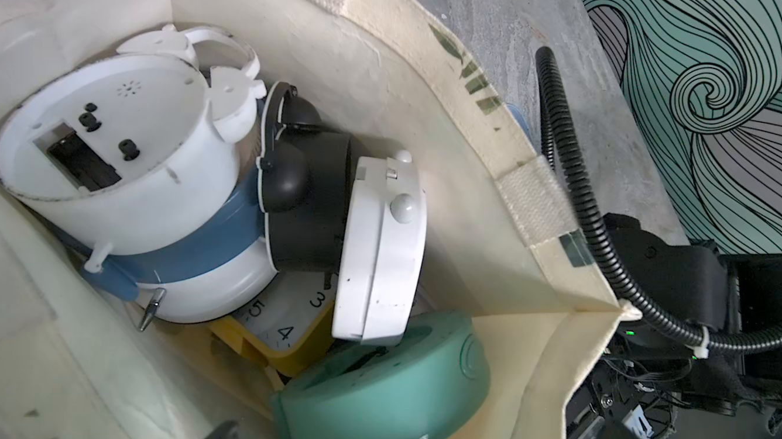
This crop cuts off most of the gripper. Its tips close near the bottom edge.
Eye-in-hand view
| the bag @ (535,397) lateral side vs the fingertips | right |
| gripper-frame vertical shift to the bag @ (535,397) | 0.068 meters down |
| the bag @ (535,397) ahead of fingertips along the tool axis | 0.064 meters |
